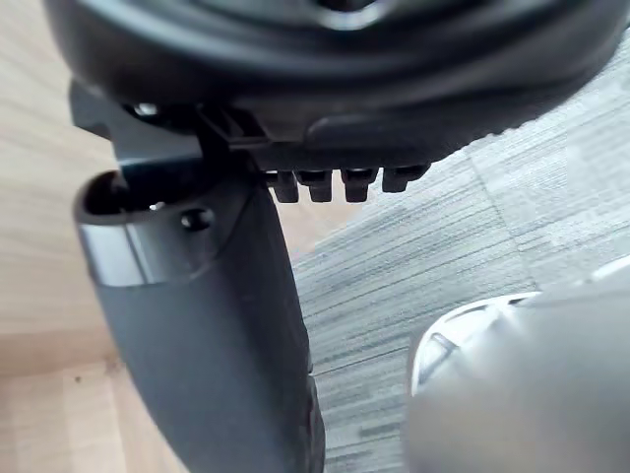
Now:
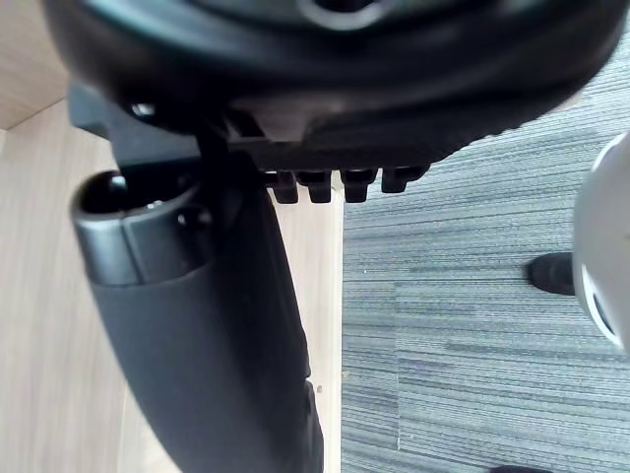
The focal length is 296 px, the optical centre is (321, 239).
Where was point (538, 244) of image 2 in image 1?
[396, 315]
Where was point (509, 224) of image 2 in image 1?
[369, 302]
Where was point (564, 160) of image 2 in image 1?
[390, 236]
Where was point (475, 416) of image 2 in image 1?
out of view
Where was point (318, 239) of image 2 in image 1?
hidden
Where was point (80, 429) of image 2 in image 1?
out of view
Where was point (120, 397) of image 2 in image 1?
out of view
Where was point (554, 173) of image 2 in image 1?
[387, 249]
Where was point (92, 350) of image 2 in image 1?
out of view
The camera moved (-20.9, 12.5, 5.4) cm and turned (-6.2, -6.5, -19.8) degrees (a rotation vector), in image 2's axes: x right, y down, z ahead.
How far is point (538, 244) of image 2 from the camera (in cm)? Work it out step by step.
Same point in image 1: (396, 315)
Lens distortion: small
Corrected for the turn = (396, 315) rotated by (6.2, 6.5, 19.8) degrees = (404, 311)
Disparity in x = 404 - 538 = -134 px
Pixels from centre = 404 - 321 = 83 px
Depth = (focal length * move right - pixels from centre * move ahead) / disparity = (296 * (-20.9) - 83 * 5.4) / (-134) = (-6186.4 - 448.2) / (-134) = -6634.6 / (-134) = 49.5 cm
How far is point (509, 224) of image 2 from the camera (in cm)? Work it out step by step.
Same point in image 1: (369, 302)
Lens distortion: small
Corrected for the turn = (369, 302) rotated by (6.2, 6.5, 19.8) degrees = (383, 289)
Disparity in x = 383 - 509 = -126 px
Pixels from centre = 383 - 321 = 62 px
Depth = (focal length * move right - pixels from centre * move ahead) / disparity = (296 * (-20.9) - 62 * 5.4) / (-126) = (-6186.4 - 334.8) / (-126) = -6521.2 / (-126) = 51.8 cm
